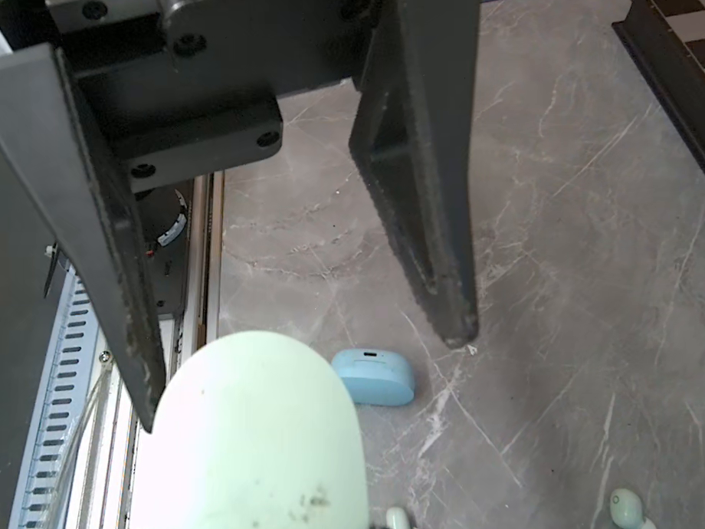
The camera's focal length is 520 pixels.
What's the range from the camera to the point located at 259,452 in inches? 3.5 inches
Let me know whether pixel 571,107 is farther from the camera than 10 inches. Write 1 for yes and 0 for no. 1
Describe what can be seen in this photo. Two black gripper fingers reach down over a grey veined surface, with a large pale green rounded object close to the camera. A small light blue case with a port sits beyond it, and small pale pieces that look like earbuds are near the bottom edge. Metal rails and a slotted strip run along the left side.
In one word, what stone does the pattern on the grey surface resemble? Marble
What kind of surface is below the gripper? It is a grey, stone-look surface with pale veins.
